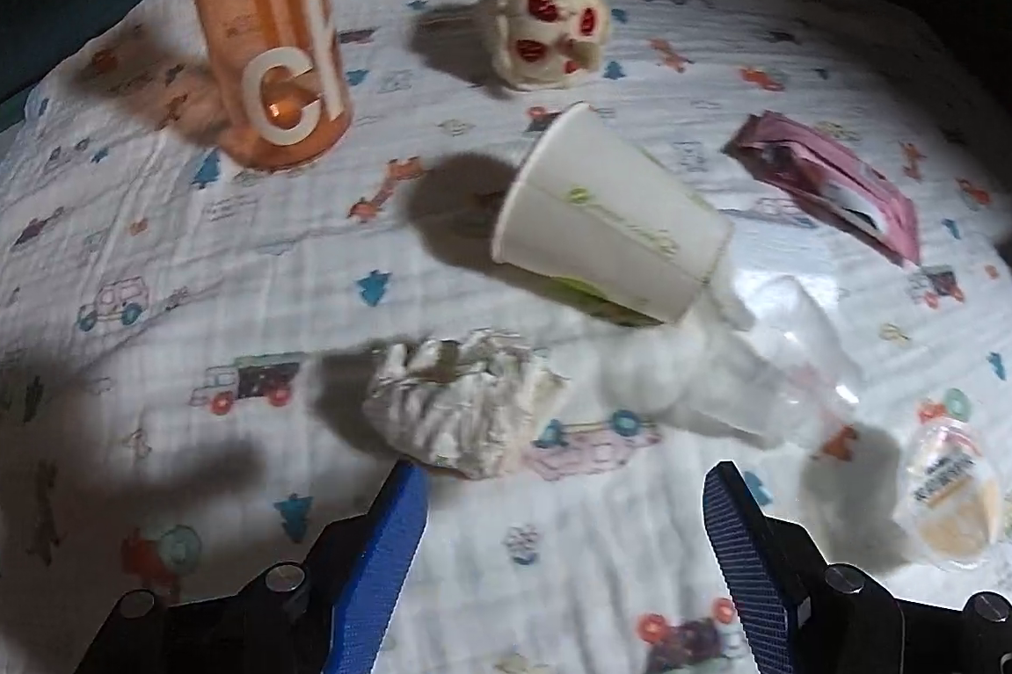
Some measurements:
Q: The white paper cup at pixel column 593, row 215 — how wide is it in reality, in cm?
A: 8.4
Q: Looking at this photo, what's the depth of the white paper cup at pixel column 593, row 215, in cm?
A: 20.3
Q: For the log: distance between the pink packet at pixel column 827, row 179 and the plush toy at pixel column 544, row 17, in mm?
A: 186
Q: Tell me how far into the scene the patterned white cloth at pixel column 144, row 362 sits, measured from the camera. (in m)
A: 0.199
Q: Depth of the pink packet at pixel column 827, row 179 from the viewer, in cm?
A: 27.8
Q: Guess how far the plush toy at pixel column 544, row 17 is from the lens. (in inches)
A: 10.5
